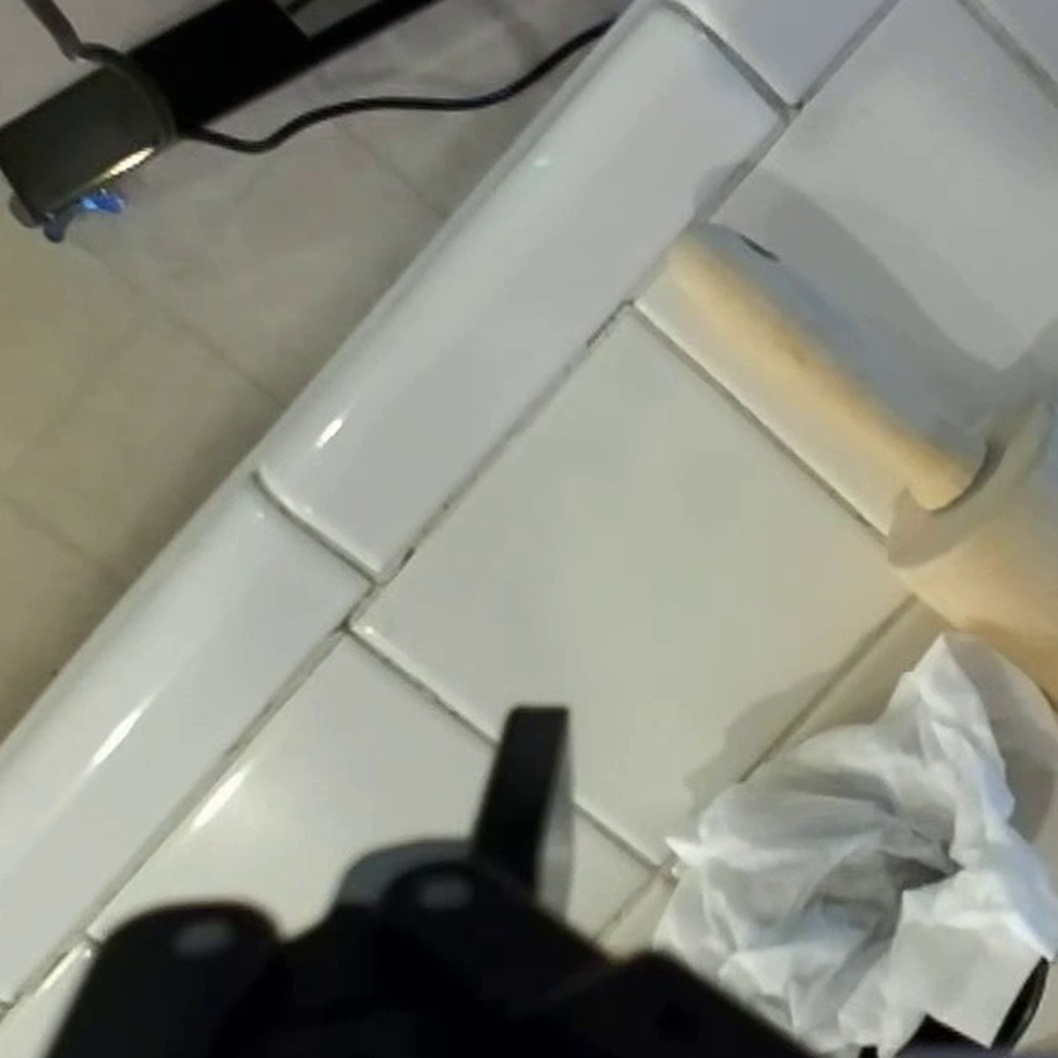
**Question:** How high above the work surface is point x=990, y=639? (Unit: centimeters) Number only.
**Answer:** 4.4

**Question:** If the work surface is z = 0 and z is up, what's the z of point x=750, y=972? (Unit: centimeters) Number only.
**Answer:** 7.2

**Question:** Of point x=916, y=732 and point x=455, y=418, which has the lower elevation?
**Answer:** point x=455, y=418

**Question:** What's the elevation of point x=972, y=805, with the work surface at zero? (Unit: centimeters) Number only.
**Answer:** 7.3

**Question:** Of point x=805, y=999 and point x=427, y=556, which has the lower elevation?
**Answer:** point x=427, y=556

